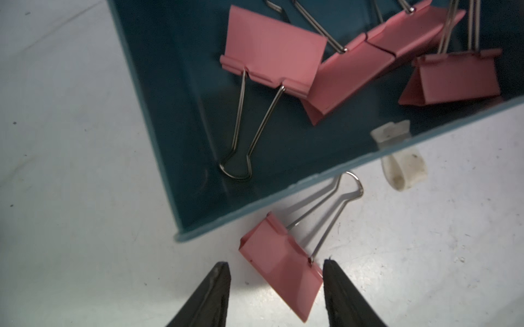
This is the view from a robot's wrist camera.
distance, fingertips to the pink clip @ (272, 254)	0.6 centimeters
